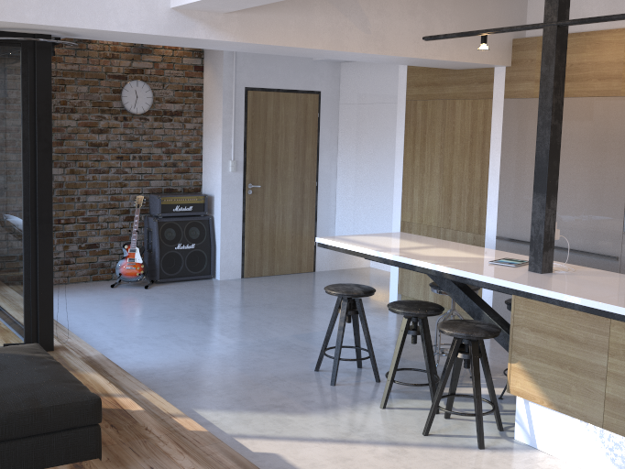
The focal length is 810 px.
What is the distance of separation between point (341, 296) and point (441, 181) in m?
2.38

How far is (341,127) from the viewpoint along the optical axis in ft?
31.4

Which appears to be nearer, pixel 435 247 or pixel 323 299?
pixel 435 247

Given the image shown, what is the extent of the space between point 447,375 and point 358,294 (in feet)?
3.34

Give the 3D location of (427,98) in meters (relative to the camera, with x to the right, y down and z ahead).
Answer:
(1.06, -1.26, 7.52)

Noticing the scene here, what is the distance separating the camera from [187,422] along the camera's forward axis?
4422 millimetres

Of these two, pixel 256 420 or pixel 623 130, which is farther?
pixel 623 130

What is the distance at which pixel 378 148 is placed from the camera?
901cm

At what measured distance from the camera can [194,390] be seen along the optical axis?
207 inches

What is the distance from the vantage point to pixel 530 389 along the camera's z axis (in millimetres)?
4402

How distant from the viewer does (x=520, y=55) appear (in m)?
6.59

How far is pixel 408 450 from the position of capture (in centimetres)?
441

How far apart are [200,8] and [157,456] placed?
8.90 feet

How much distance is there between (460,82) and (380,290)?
8.29 ft

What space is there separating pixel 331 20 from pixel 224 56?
324cm

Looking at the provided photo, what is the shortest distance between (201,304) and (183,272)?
1.15 metres

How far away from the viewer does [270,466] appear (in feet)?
13.6

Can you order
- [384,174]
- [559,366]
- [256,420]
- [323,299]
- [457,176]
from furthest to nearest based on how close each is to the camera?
[384,174]
[323,299]
[457,176]
[256,420]
[559,366]

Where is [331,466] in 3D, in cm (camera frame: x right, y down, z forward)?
(10, 118, 417)

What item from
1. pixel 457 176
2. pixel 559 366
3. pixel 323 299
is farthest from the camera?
pixel 323 299

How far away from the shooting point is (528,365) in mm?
4406

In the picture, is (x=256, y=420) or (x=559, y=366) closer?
(x=559, y=366)

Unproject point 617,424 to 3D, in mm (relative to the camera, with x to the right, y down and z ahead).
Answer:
(1466, 915, 3968)
